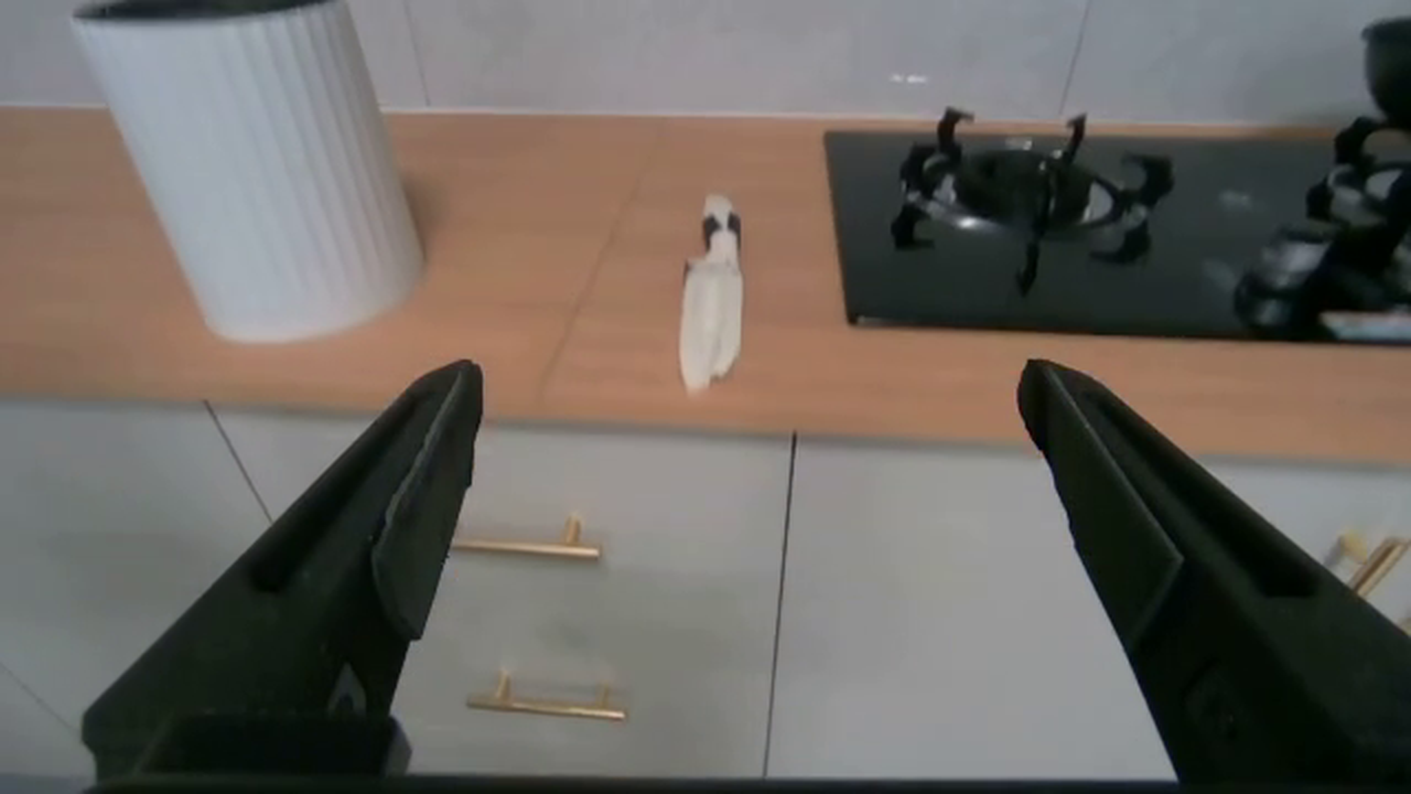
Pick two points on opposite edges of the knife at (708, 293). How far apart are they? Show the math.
Real span ≈ 4.2 cm
Endpoints: (681, 292), (741, 296)
Span in pixels = √((741 − 681)² + (296 − 292)²) = 60 px
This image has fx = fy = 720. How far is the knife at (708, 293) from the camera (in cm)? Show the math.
Depth = focal length × real span ÷ span in pixels = 720 × 4.2 ÷ 60 = 50.4 cm
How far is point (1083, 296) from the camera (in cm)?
52.0
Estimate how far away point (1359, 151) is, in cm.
71.5
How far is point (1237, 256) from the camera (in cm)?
56.5
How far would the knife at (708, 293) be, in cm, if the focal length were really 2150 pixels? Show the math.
Depth = focal length × real span ÷ span in pixels = 2150 × 4.2 ÷ 60 = 150.5 cm
